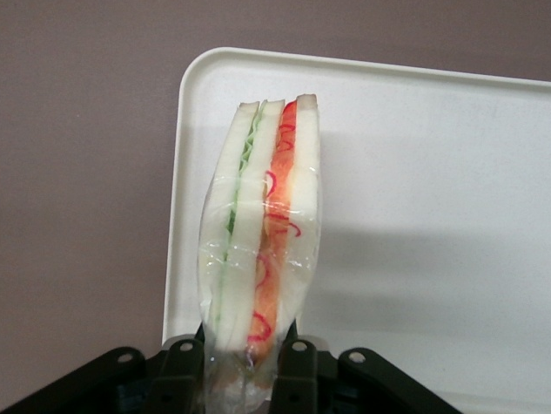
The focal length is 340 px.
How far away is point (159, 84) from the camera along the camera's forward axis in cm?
25.9

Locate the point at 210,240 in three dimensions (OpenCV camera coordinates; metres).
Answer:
(-0.028, 0.014, 0.143)

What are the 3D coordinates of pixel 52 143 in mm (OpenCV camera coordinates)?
(-175, -50, 266)

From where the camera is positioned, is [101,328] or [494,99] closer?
[494,99]

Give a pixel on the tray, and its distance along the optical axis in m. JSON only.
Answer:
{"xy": [415, 173], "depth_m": 0.257}

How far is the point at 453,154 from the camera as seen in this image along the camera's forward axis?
25.5cm

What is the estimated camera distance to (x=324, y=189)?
10.23 inches

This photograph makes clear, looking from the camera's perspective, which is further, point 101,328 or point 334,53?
point 101,328

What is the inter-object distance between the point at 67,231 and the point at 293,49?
0.229 m

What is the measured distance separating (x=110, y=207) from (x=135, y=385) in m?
0.196

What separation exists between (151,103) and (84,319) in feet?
0.611

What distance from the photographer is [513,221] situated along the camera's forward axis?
0.259 m

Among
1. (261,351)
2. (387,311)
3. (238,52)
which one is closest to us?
(261,351)

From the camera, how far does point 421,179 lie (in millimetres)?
257

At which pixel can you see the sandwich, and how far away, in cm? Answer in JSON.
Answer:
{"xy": [259, 234], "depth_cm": 14.2}

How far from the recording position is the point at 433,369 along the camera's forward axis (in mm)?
273

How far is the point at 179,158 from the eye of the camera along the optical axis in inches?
10.06

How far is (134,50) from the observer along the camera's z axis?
25.7cm

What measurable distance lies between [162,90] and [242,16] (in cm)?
8.1
